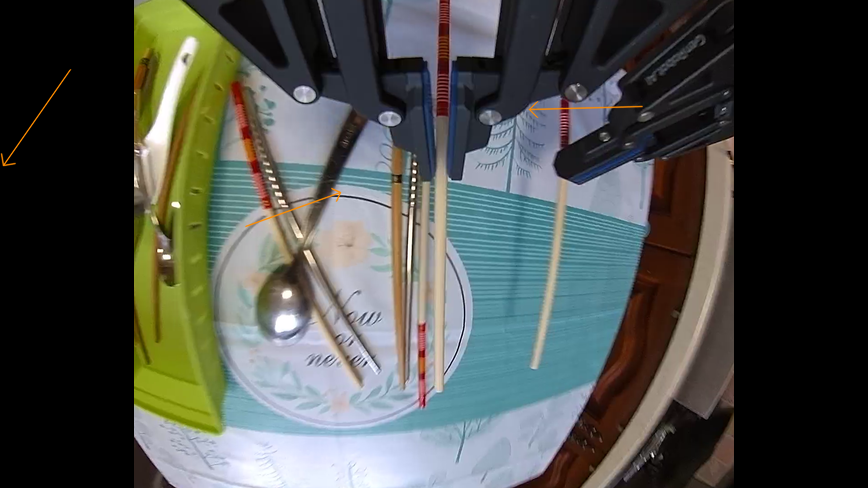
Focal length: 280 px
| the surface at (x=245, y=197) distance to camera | 14.6 cm |
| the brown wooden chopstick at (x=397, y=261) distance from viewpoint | 18.5 cm |
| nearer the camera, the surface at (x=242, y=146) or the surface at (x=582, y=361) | the surface at (x=242, y=146) |
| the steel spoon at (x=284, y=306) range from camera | 15.7 cm |
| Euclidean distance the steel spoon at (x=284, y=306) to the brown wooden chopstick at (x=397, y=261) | 8.2 cm |
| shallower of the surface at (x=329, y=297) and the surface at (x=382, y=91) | the surface at (x=382, y=91) |
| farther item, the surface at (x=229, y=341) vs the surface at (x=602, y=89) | the surface at (x=602, y=89) |
